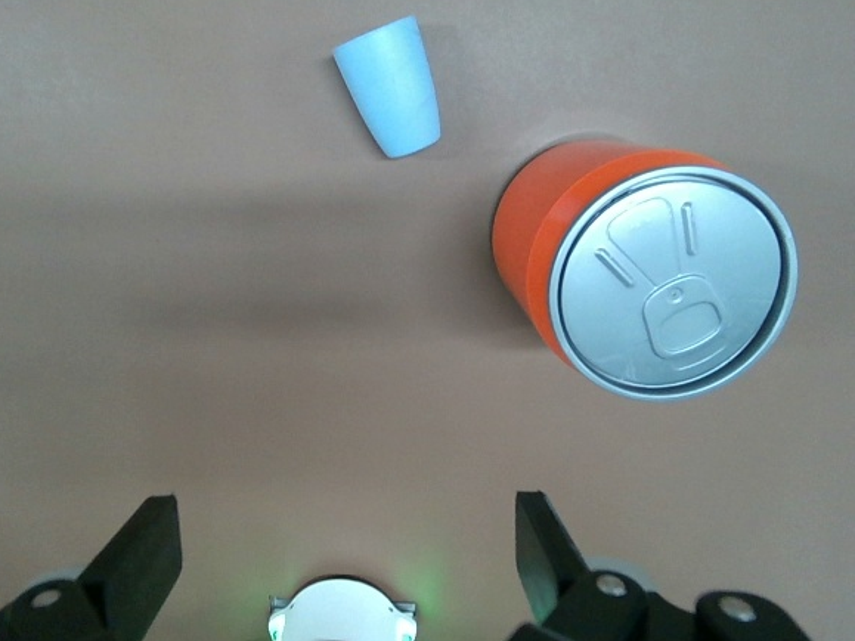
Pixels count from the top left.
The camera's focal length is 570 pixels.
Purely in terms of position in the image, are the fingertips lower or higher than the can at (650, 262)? lower
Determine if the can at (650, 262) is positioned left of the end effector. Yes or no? no
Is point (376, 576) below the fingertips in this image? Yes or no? yes
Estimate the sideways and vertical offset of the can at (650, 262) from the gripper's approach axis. 18.7 centimetres to the right, then 5.5 centimetres up
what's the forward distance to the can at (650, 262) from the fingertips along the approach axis approx. 21.7 centimetres
